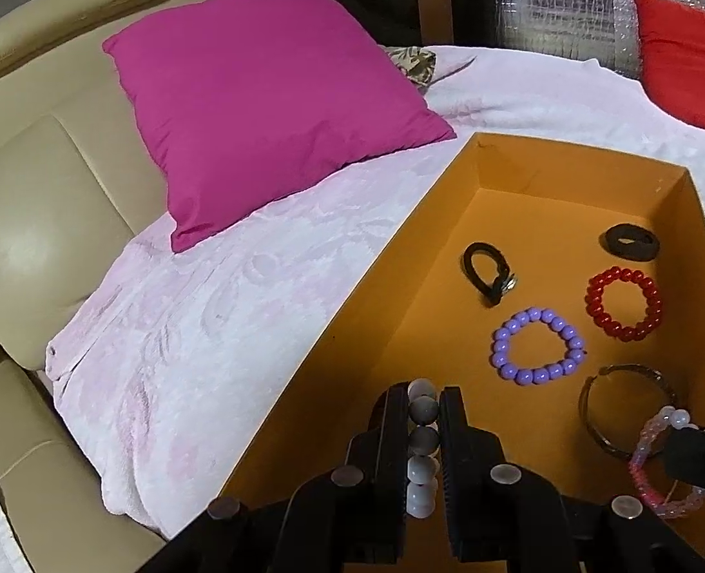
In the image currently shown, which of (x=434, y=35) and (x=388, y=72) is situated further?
(x=434, y=35)

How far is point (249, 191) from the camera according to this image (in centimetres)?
41.4

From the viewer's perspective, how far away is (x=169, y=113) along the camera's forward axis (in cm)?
38.6

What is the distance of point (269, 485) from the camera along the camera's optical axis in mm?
163

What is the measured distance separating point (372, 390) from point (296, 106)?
0.337 metres

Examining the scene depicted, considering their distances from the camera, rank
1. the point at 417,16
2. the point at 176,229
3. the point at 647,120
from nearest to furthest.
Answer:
1. the point at 176,229
2. the point at 647,120
3. the point at 417,16

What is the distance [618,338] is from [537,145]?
18.2 cm

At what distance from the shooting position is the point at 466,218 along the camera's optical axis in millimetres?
327

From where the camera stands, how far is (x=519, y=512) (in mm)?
61

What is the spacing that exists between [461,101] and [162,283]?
0.503 m

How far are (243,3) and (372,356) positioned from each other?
512mm

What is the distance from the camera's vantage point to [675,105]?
54.0 cm

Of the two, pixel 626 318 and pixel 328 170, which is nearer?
pixel 626 318

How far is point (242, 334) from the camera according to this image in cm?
29.3

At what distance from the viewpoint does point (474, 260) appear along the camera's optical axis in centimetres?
28.0

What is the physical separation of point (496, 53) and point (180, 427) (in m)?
0.721

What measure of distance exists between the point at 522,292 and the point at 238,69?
0.396 metres

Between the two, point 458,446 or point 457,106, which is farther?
point 457,106

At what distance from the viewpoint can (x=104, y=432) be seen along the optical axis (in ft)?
0.908

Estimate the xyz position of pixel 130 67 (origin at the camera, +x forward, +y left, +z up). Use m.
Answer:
(0.395, 0.298, 0.277)

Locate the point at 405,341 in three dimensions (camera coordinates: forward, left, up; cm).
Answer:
(24.6, -3.3, -3.5)

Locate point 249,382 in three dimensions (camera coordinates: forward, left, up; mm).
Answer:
(261, 72, -65)

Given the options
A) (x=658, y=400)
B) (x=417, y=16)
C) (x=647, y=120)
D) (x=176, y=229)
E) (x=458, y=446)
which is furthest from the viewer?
(x=417, y=16)
